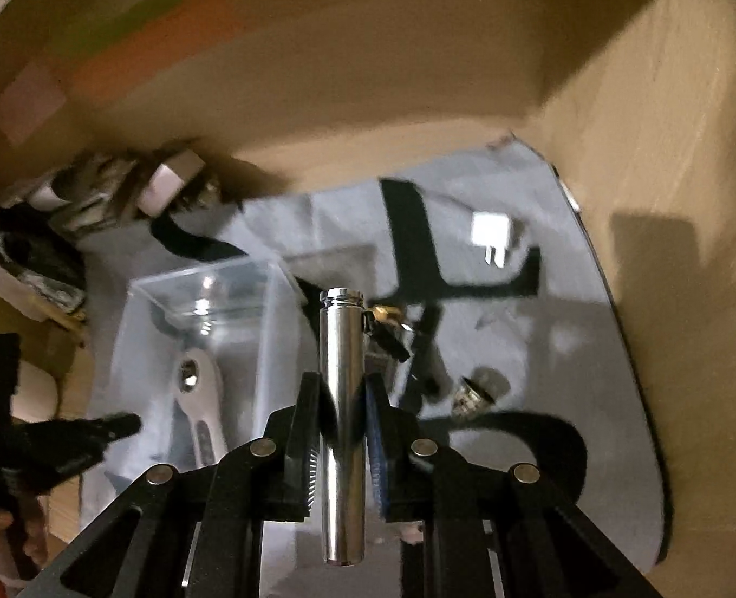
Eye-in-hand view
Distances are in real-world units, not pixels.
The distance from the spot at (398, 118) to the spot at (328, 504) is 38.5 cm.
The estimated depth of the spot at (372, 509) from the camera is 21.4 cm.
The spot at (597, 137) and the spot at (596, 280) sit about 14.1 cm from each other.
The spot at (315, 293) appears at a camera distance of 31.8 cm.
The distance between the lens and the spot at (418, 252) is 32.2 cm.
